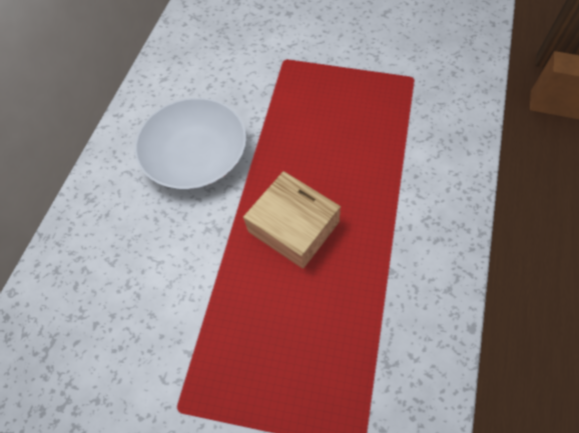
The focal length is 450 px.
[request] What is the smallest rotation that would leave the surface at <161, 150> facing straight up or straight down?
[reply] 32 deg
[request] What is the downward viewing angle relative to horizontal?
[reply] 63 deg
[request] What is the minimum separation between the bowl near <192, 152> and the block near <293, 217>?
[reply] 6.4 centimeters
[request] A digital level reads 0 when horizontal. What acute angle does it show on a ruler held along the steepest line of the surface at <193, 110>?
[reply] 50 deg
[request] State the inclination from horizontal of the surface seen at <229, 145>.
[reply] 33 deg
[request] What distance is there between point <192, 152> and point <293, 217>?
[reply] 20.7 centimeters
